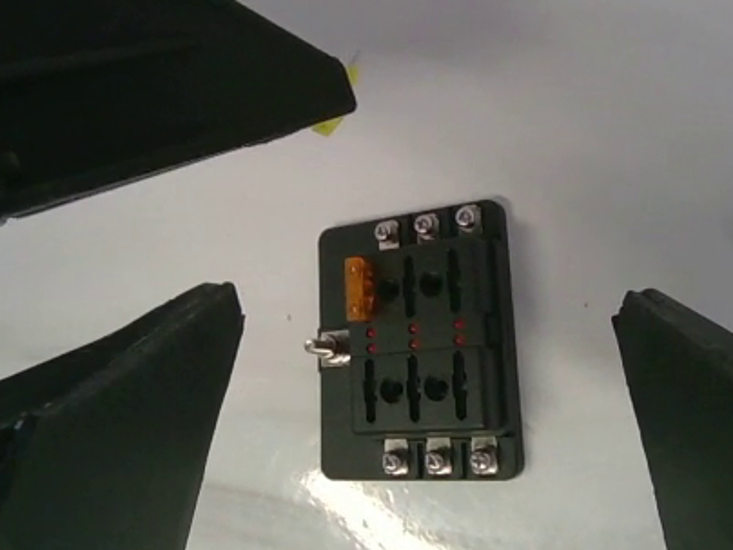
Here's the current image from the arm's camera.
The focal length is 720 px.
Say the depth of the surface at (20, 472).
78 mm.

By how much does the camera's distance to the surface at (91, 102) exceed its distance to the surface at (6, 485)?
63 mm.

I need to know which is nearer the camera, the surface at (336, 336) or the surface at (109, 82).
The surface at (109, 82).

Does the surface at (245, 342) appear deeper in the image than the surface at (31, 71)? Write 1 for yes and 0 for no.
1

Give an estimate of the distance between the surface at (336, 336) and the surface at (91, 102).
129 mm.

